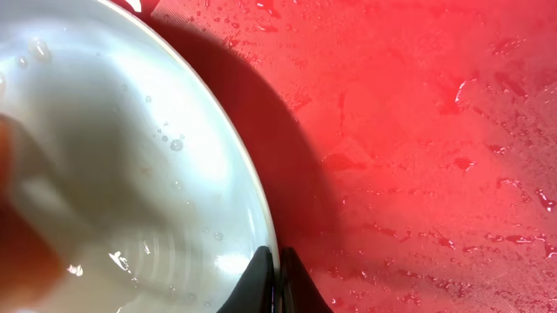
Looking through the camera, the spot at column 363, row 284 is about 9.6 centimetres away.
Checking the spot at column 439, row 161 against the spot at column 104, row 153, the one with less depth is the spot at column 439, row 161.
Along the camera's viewing axis, the spot at column 392, row 225 is 9.0 centimetres out.
The spot at column 372, row 137 has a depth from the camera of 8.7 centimetres.
From where the picture was taken, the spot at column 424, row 251 is about 8.9 centimetres away.
